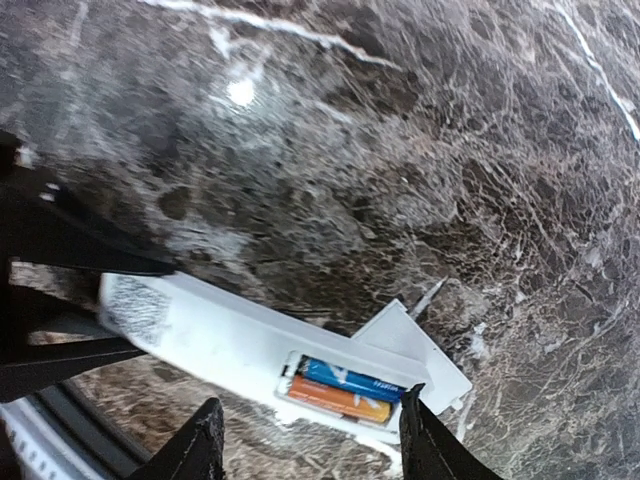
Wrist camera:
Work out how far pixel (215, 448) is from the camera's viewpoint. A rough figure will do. Pixel (215, 448) sits about 83 mm away.
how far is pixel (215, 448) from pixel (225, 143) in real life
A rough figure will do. Approximately 121 mm.
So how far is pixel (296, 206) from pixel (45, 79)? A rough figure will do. About 179 mm, straight-line.
